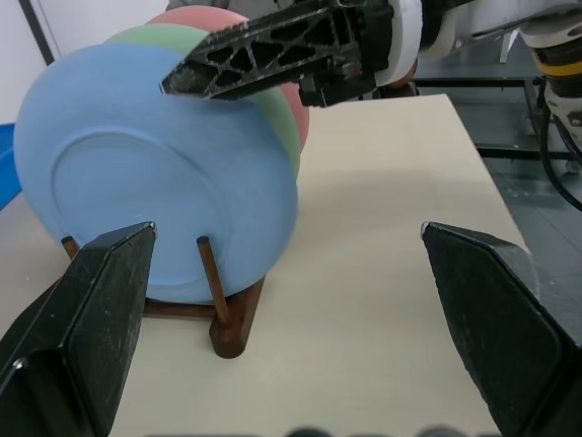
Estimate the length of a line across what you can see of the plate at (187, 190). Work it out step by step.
Real size ≈ 17.3 cm
Endpoints: (29, 93), (284, 249)
Apparent size = sqrt((284 - 29)^2 + (249 - 93)^2) = 299 px
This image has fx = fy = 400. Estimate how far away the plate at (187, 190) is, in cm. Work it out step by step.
Distance from the camera = focal length * real size / apparent size = 400 * 17.3 / 299 = 23.1 cm
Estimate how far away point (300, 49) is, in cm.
15.8
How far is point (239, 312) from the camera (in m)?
0.285
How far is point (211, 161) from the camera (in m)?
0.210
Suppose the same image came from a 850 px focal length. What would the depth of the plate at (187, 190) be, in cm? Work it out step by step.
Distance from the camera = focal length * real size / apparent size = 850 * 17.3 / 299 = 49.2 cm
